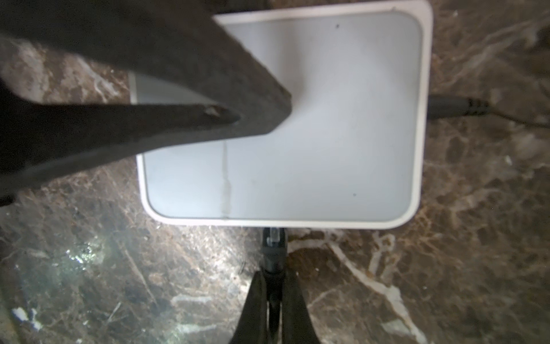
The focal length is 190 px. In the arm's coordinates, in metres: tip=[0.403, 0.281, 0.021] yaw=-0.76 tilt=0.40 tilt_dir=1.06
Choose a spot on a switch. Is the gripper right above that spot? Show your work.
Switch: at (327, 134)
Where the gripper would land: (272, 280)
Error right in the image ≈ 0.021 m
Error up in the image ≈ 0.065 m
Image right, in the arm's axes = (cos(yaw), sin(yaw)) = (cos(-0.76), sin(-0.76)) = (0.725, -0.689)
Image up, in the arm's axes = (-sin(yaw), cos(yaw)) = (0.689, 0.725)
Move = error right · image right + error up · image up = 0.021 · (0.725, -0.689) + 0.065 · (0.689, 0.725) = (0.060, 0.033) m
New position = tip + move = (0.403, 0.281) + (0.060, 0.033) = (0.463, 0.314) m
Length of the move = √(0.060² + 0.033²) = 0.068 m
Lined up (within 0.02 m)? 0.068 ≥ 0.02, so no
